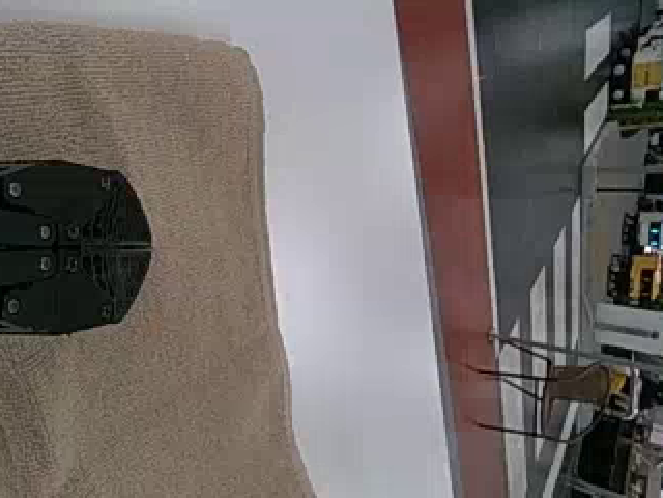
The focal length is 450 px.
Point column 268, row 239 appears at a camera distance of 0.31 meters.
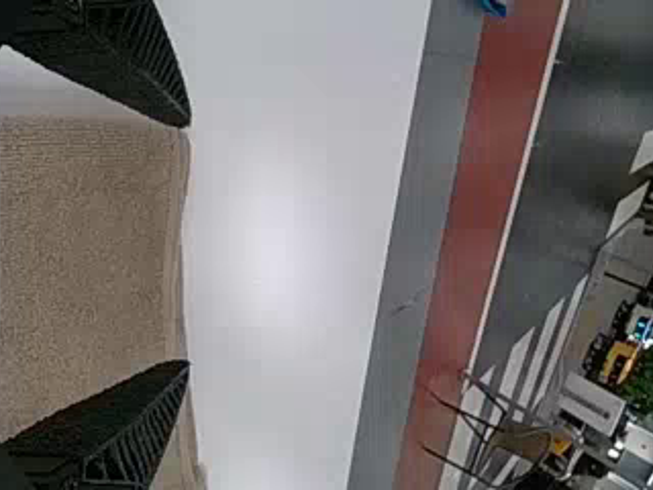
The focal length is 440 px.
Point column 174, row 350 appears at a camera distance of 0.35 meters.
